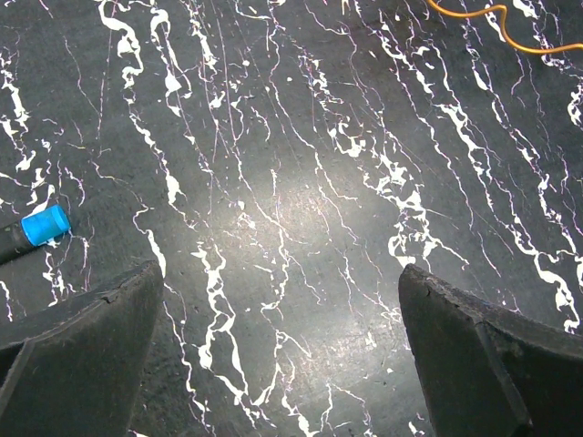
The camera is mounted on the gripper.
What's the depth to the blue-capped marker at (7, 245)?
[A] 0.727 m [B] 0.335 m [C] 0.227 m [D] 0.494 m
[B] 0.335 m
Work out whether point (560, 52) or point (312, 268) is the more distant one.
[A] point (312, 268) [B] point (560, 52)
[B] point (560, 52)
Give the depth of point (41, 166) relative to the camera.
[A] 0.172 m [B] 0.081 m [C] 0.773 m [D] 0.365 m
[D] 0.365 m
